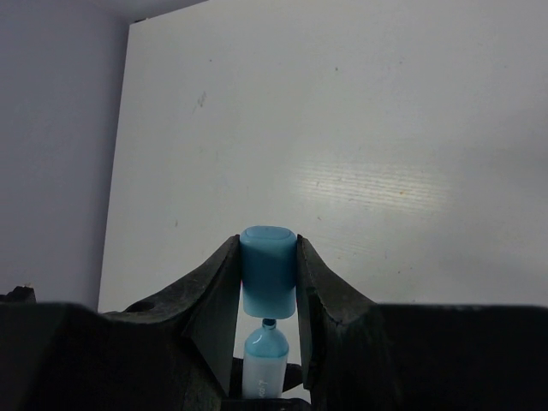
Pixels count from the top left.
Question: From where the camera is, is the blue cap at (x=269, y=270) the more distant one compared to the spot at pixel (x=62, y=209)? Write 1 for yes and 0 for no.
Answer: 0

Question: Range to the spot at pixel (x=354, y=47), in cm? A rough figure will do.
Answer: Its depth is about 42 cm.

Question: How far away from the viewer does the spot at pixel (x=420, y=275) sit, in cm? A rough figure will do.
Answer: 37 cm from the camera.

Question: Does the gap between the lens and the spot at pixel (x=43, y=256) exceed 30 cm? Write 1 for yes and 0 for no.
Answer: 1

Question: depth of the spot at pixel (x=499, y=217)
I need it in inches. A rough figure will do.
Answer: Its depth is about 13 in.

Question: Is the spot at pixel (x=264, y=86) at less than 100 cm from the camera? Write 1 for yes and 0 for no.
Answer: 1

